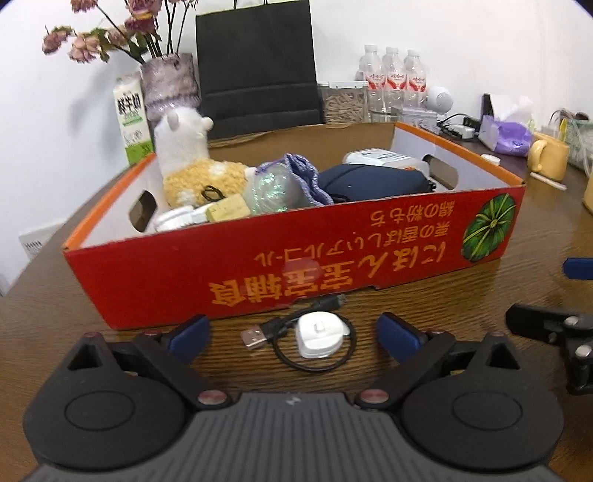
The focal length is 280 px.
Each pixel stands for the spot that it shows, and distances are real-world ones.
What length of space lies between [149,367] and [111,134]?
81.3 cm

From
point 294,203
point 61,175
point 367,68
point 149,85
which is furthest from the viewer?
point 61,175

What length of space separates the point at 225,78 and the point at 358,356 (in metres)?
0.584

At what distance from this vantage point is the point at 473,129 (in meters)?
0.585

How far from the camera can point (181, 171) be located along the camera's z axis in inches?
10.04

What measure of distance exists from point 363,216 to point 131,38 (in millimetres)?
673

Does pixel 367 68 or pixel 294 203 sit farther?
pixel 367 68

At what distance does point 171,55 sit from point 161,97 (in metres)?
0.099

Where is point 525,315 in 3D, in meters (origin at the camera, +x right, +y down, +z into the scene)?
(0.127, 0.037, 0.109)

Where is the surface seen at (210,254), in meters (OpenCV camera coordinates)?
(-0.043, 0.003, 0.138)

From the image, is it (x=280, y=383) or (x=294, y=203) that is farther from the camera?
(x=294, y=203)

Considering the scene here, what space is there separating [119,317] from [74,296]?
101mm

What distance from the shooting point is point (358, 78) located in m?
0.600

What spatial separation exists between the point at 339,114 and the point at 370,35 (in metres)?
0.266

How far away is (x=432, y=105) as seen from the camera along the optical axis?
60.2cm

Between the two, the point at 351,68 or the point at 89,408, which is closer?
the point at 89,408

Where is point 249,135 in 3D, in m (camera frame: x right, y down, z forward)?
(-0.055, -0.138, 0.319)

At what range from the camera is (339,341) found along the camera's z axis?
14.6 cm

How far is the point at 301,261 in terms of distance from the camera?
0.152 metres

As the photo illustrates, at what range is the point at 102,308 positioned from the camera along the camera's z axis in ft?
0.486

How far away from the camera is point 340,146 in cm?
34.5

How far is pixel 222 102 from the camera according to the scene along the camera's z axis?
20.88 inches

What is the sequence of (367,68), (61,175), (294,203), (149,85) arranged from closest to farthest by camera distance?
(294,203) < (149,85) < (367,68) < (61,175)
